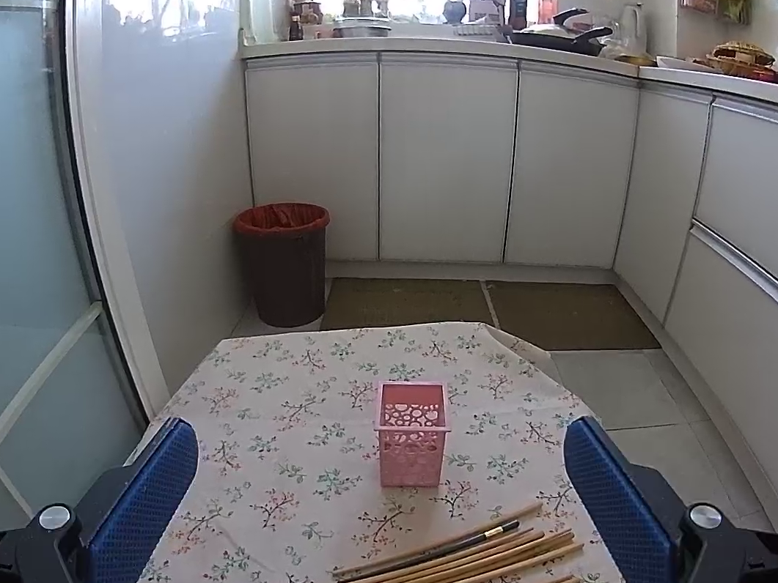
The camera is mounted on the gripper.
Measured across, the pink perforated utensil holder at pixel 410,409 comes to 6.9 cm.
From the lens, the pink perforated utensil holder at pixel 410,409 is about 50.5 cm away.
